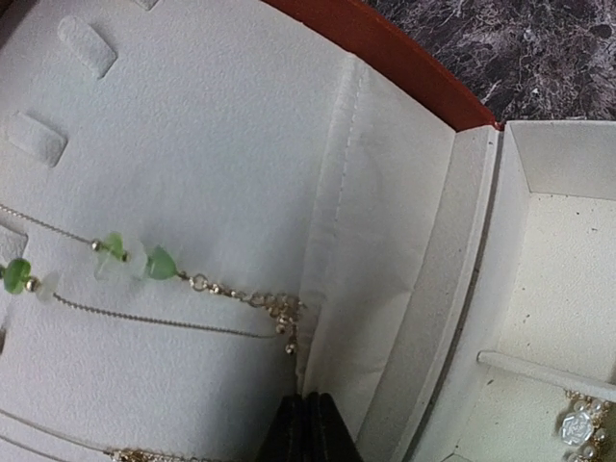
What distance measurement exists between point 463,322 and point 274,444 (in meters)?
0.066

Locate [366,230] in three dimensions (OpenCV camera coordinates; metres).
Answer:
(0.019, 0.000, 0.091)

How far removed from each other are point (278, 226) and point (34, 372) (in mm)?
67

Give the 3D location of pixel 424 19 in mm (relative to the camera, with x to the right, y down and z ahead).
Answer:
(110, -187, 235)

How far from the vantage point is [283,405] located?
0.266 feet

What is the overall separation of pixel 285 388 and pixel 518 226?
4.55 inches

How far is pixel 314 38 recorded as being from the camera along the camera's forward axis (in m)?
0.083

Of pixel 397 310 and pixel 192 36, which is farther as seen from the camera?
pixel 397 310

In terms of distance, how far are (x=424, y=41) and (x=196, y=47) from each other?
0.761ft

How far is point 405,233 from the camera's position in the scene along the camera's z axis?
100mm

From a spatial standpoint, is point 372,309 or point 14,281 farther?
point 372,309

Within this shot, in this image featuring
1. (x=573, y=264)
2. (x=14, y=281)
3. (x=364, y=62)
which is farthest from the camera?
(x=573, y=264)

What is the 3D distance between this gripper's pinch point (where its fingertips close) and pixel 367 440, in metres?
0.026

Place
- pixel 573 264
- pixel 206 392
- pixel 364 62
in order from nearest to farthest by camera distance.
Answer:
pixel 206 392
pixel 364 62
pixel 573 264

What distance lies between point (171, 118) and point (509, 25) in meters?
0.249

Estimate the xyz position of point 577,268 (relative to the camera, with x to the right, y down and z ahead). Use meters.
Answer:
(0.125, 0.016, 0.112)

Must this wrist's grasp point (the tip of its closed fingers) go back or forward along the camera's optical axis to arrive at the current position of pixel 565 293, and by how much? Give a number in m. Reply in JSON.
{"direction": "forward", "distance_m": 0.020}

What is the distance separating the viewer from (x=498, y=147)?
102mm

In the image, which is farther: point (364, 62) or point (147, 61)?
point (364, 62)

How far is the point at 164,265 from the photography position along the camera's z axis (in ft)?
0.217

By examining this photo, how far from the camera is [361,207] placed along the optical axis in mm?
90

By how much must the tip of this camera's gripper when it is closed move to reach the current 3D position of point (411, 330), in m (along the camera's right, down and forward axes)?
(0.033, -0.023, 0.006)

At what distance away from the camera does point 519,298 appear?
0.127 meters

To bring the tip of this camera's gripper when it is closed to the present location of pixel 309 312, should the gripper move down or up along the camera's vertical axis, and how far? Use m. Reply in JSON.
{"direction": "up", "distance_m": 0.033}

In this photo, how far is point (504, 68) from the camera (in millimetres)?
171

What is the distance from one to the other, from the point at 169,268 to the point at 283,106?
4.8 cm

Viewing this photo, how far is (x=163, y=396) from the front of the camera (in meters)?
0.065
